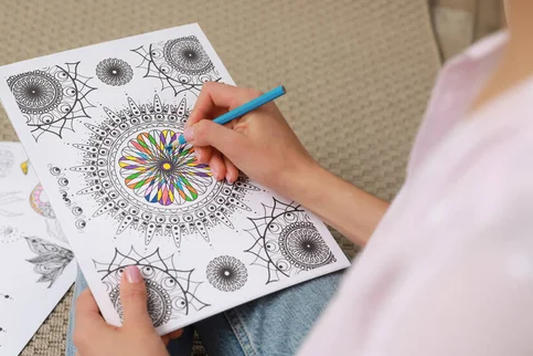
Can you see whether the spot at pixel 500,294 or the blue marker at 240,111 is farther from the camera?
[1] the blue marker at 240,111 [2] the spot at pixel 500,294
[1]
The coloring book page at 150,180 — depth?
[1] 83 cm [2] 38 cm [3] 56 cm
[1]
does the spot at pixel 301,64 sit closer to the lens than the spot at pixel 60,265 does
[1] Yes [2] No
[2]
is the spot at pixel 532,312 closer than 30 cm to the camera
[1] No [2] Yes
[1]
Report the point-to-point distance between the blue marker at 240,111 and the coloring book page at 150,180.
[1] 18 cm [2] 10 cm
[2]
